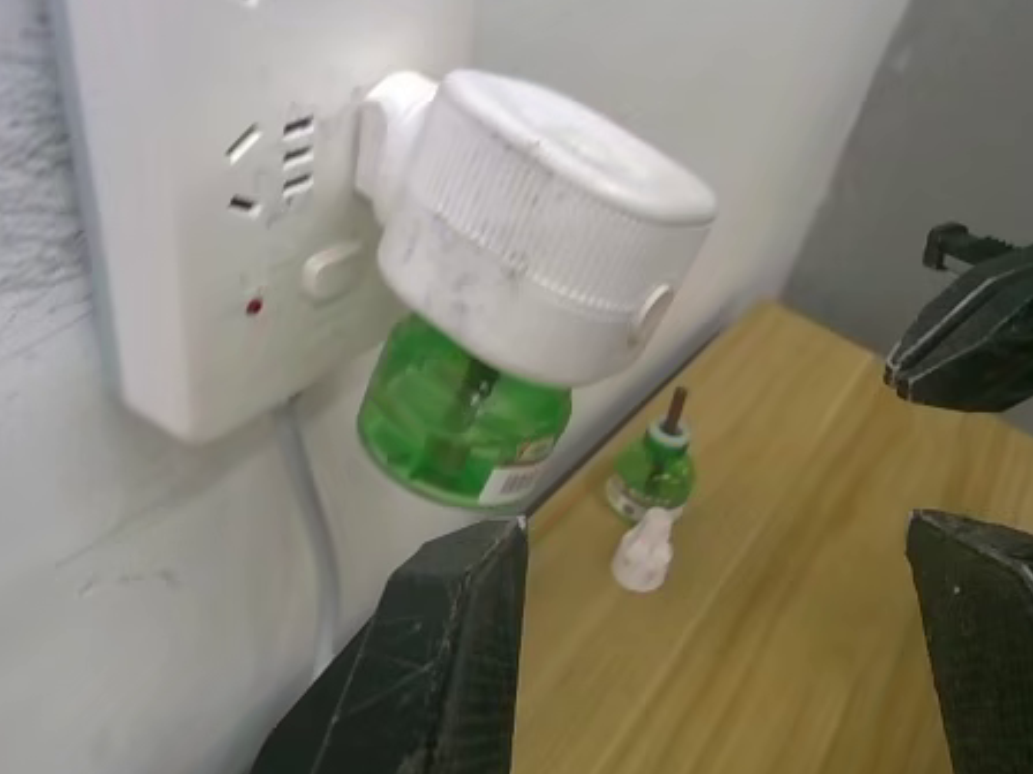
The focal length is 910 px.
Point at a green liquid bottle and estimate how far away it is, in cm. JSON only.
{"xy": [462, 413], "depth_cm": 18.2}
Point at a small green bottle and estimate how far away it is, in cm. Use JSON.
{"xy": [656, 471], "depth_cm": 45.4}
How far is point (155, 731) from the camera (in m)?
0.27
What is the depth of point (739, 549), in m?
0.47
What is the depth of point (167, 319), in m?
0.17
